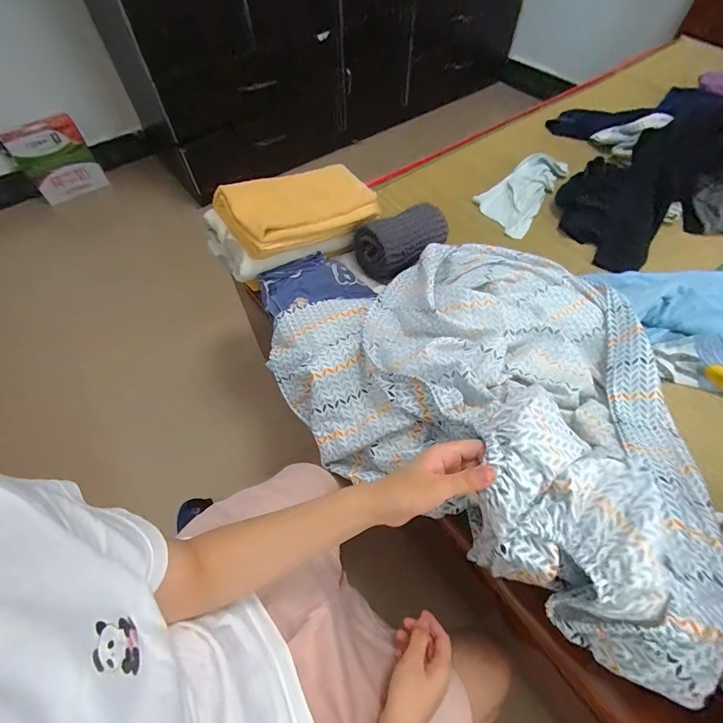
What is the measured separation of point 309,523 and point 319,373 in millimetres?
284

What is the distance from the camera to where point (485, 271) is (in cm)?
67.0

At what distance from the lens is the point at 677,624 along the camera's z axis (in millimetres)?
336

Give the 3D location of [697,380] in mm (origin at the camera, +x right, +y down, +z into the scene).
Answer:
(609, 34, 695)

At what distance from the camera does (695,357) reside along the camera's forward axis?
0.686 m

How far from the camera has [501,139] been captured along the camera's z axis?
3.658 ft

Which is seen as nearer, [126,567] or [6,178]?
[126,567]

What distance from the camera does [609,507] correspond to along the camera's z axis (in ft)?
1.186

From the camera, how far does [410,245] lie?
772mm

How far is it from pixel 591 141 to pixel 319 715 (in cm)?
142.1

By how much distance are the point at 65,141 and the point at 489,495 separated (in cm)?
186.5

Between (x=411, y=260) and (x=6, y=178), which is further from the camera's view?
(x=6, y=178)

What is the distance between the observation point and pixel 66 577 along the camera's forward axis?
0.751ft

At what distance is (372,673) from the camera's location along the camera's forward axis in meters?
0.449

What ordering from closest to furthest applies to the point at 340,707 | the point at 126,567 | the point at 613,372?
the point at 126,567, the point at 340,707, the point at 613,372

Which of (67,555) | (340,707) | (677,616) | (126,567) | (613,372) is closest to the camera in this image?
(67,555)

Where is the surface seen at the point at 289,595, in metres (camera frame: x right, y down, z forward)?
(-0.085, 0.276, 0.453)

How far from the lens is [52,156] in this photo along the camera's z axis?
1.459 m

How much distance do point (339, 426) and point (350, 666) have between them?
12.12 inches

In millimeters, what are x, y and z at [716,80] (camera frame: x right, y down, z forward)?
(1128, -892, 1219)

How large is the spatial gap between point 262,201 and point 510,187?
0.670 meters

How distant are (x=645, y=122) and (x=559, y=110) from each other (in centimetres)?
25.4

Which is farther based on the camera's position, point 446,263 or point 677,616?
point 446,263
